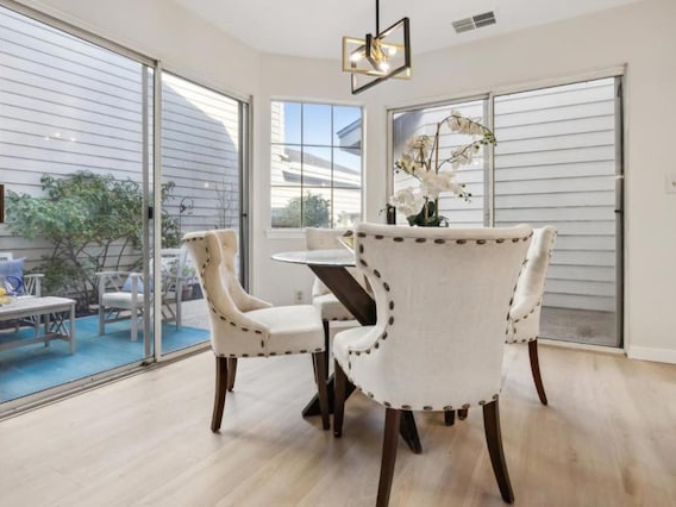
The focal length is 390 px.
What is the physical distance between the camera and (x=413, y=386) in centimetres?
123

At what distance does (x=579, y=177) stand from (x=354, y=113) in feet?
7.02

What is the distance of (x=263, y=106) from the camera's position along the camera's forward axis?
3.79 meters

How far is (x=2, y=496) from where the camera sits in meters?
1.36

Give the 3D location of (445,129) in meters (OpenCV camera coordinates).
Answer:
(1.08, -1.25, 3.96)

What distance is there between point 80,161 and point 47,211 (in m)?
0.36

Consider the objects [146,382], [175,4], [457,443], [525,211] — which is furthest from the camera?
[525,211]

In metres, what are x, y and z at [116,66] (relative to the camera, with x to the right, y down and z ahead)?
(-1.47, -1.24, 2.56)

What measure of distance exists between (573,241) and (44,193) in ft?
12.6

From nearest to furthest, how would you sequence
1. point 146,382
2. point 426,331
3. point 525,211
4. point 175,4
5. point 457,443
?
point 426,331 → point 457,443 → point 146,382 → point 175,4 → point 525,211

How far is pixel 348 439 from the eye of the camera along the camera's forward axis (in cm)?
177

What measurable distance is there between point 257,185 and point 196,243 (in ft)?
6.94

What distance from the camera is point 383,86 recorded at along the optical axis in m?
3.92

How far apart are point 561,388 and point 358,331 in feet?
5.02

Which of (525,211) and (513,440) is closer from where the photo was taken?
(513,440)

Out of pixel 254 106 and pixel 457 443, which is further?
pixel 254 106

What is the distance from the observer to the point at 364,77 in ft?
11.8

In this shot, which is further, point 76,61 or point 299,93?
point 299,93

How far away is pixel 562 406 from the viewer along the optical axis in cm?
214

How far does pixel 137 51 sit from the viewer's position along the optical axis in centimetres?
261

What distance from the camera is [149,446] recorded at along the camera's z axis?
168 centimetres

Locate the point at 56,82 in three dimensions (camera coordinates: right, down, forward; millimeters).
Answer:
(-1638, -993, 2243)

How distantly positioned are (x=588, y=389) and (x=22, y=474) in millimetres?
2857
